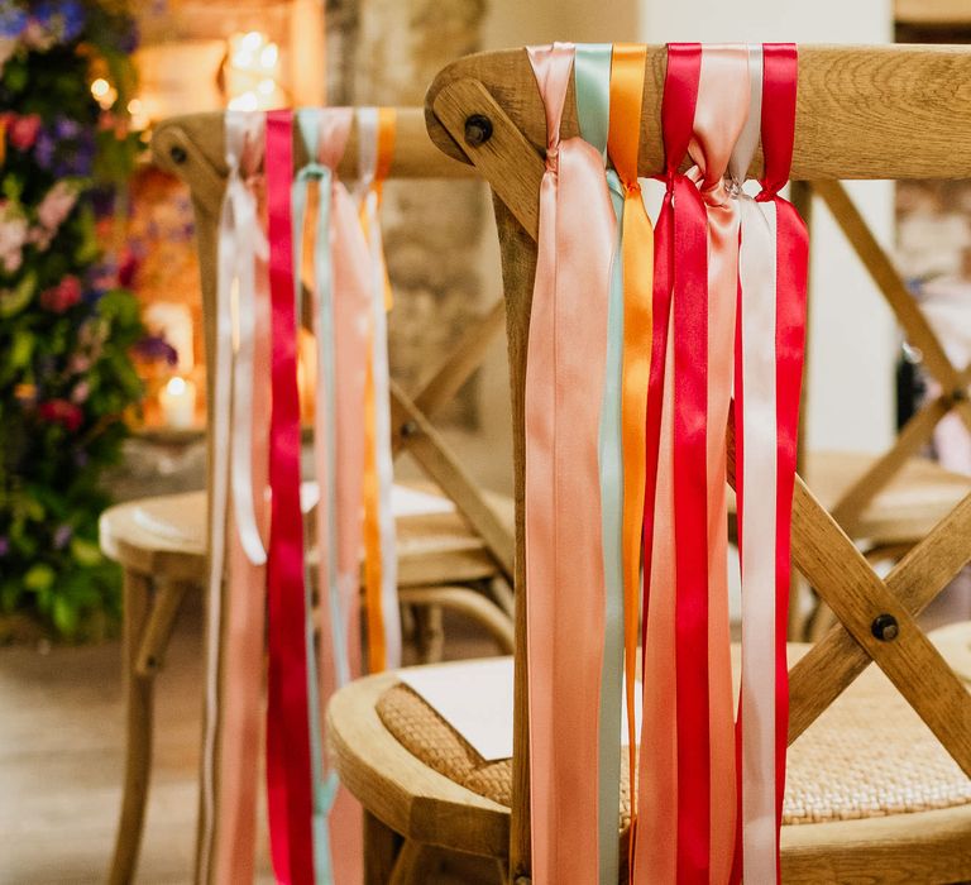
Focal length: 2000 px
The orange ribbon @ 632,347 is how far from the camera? 109.0 cm.
